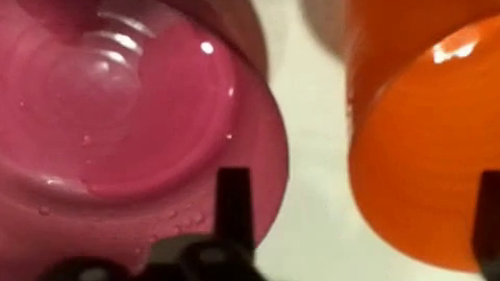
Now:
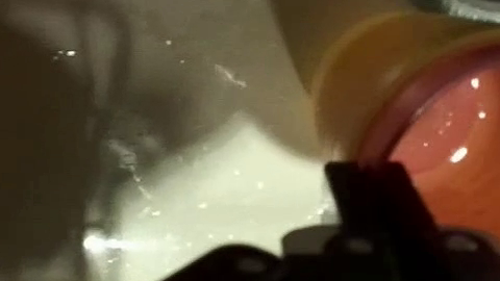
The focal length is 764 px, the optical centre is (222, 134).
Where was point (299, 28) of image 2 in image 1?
out of view
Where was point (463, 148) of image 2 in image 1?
out of view
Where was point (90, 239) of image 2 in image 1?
out of view
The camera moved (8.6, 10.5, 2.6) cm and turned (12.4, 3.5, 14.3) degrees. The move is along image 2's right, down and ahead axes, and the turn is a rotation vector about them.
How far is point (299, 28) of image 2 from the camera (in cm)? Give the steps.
Same point in image 1: out of view, so can't triangulate
Depth ≈ 26.4 cm
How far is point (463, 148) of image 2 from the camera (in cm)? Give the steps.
Same point in image 1: out of view, so can't triangulate
Depth ≈ 23.0 cm
